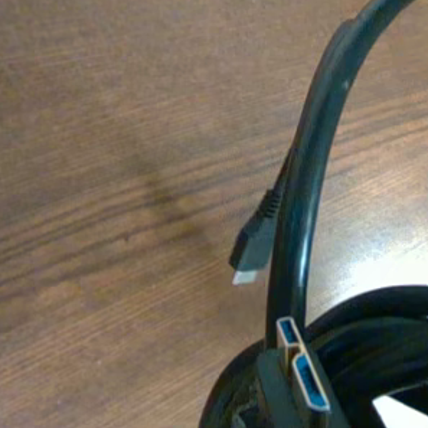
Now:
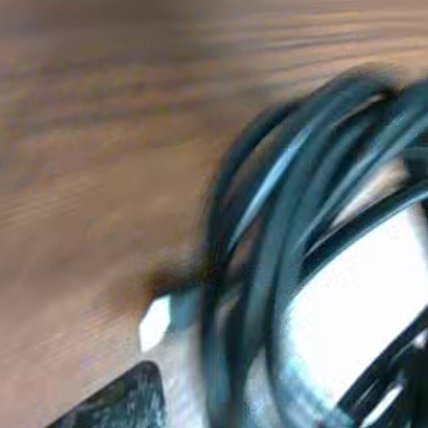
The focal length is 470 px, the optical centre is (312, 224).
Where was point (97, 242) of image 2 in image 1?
[97, 378]
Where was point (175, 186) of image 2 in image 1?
[168, 315]
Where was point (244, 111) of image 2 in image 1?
[232, 233]
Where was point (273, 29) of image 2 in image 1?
[255, 151]
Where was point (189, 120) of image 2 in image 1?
[178, 252]
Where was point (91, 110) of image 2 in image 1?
[85, 262]
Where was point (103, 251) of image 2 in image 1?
[102, 385]
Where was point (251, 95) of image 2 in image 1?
[238, 216]
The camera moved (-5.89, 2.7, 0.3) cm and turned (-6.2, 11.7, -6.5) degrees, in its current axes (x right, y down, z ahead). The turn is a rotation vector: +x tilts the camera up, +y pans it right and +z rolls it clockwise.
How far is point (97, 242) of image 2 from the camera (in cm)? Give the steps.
Match in image 1: (97, 378)
Lens distortion: small
Without the rotation = (97, 378) rotated by (6.2, -11.7, 6.5) degrees = (-40, 306)
Parallax in x = -40 - 97 = -137 px
Pixels from centre = -40 - 312 = -352 px
Depth = (focal length * move right - pixels from centre * move ahead) / parallax = (470 * (-5.89) - (-352) * 0.3) / (-137) = (-2768.3 - (-105.6)) / (-137) = -2662.7 / (-137) = 19.4 cm
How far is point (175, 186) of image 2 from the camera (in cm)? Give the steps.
Match in image 1: (168, 315)
Lens distortion: small
Without the rotation = (168, 315) rotated by (6.2, -11.7, 6.5) degrees = (50, 245)
Parallax in x = 50 - 175 = -125 px
Pixels from centre = 50 - 312 = -262 px
Depth = (focal length * move right - pixels from centre * move ahead) / parallax = (470 * (-5.89) - (-262) * 0.3) / (-125) = (-2768.3 - (-78.6)) / (-125) = -2689.7 / (-125) = 21.5 cm
